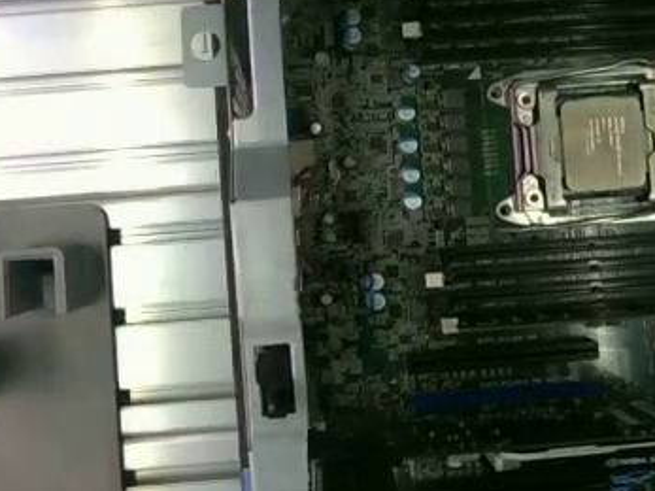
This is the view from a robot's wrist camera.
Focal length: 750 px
Straight-line distance, point (165, 255) to point (393, 91)?
a: 9cm
b: 6cm
c: 14cm
c

what depth is point (429, 289) at
a: 19cm
b: 36cm
b

Estimate the distance between the camera and point (165, 255).
a: 147cm
b: 74cm
c: 37cm
c

please estimate depth for point (117, 480)
a: 37cm
b: 55cm
a

How much distance separates the camera from point (331, 259)?
a: 35cm
b: 14cm
c: 22cm
a

Quick one: depth of point (393, 91)?
a: 35cm
b: 78cm
c: 171cm
d: 16cm
a

What's the depth to point (529, 2)?
a: 35cm
b: 57cm
c: 91cm
d: 147cm
a

So how far away from us is point (199, 252) in this picture?
a: 76cm
b: 37cm
b

